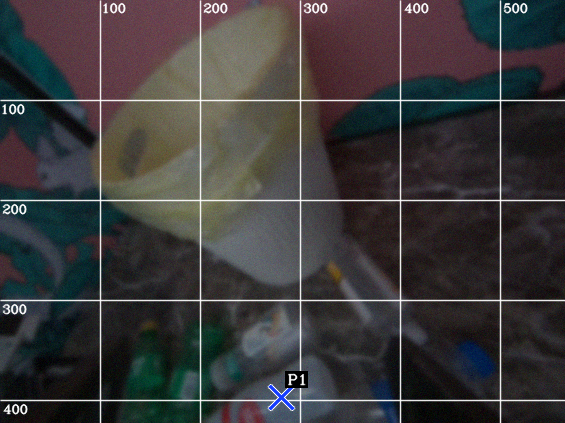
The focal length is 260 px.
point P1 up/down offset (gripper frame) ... Down: 0.23 m
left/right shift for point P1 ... Right: 0.03 m
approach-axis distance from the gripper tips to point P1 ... 0.11 m
